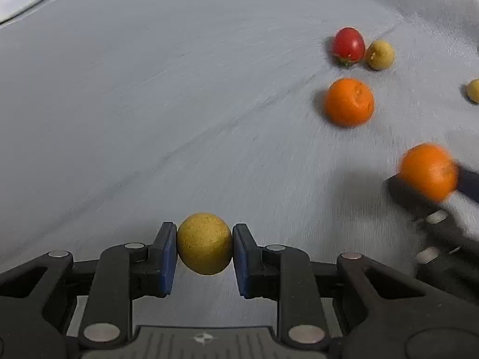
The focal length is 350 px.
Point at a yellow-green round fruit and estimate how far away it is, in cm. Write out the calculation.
Location: (204, 236)
Edges: (204, 212), (204, 274)
Size in pixels = 274 - 212 = 62 px
True size ~ 2.5 cm
Distance from the camera = focal length * true size / size in pixels = 350 * 2.5 / 62 = 14.1 cm
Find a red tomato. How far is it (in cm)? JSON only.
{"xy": [347, 48], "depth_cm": 26.9}
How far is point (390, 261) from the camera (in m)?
0.202
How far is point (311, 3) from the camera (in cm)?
30.5
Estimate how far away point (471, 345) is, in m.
0.044
